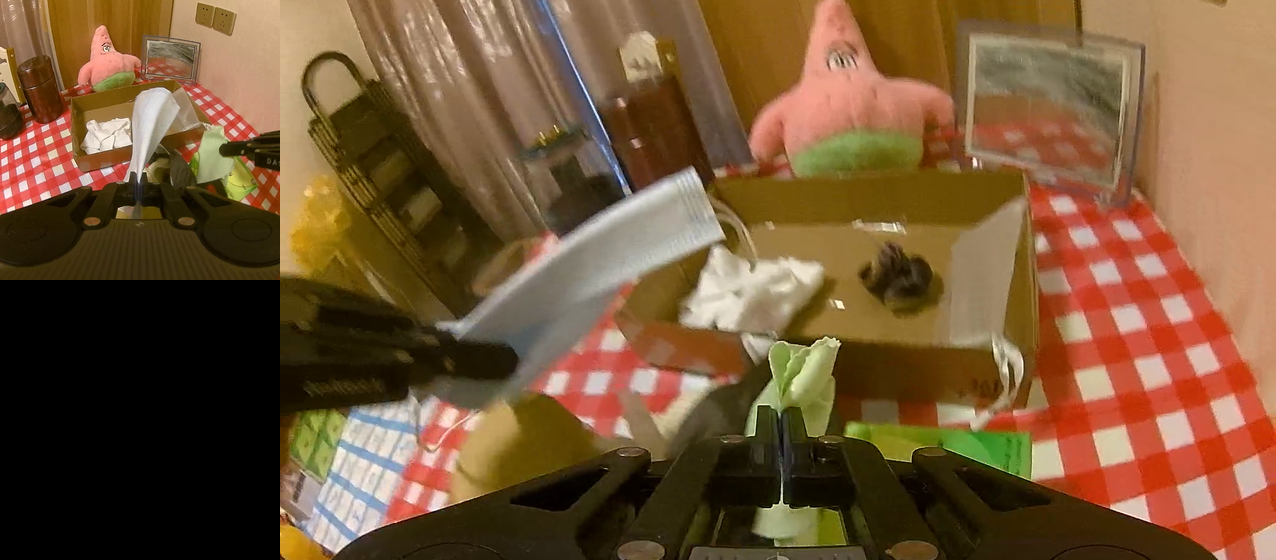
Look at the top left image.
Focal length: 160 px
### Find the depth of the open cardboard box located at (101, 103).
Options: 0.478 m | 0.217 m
0.478 m

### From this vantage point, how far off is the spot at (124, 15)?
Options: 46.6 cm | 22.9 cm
46.6 cm

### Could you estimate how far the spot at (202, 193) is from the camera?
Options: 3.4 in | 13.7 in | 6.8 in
3.4 in

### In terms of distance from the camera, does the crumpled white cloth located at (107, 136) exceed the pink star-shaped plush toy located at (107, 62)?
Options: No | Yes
No

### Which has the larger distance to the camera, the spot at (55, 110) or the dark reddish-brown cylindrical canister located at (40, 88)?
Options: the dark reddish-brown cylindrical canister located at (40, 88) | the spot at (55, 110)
the spot at (55, 110)

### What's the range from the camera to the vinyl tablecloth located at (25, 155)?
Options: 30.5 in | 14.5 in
14.5 in

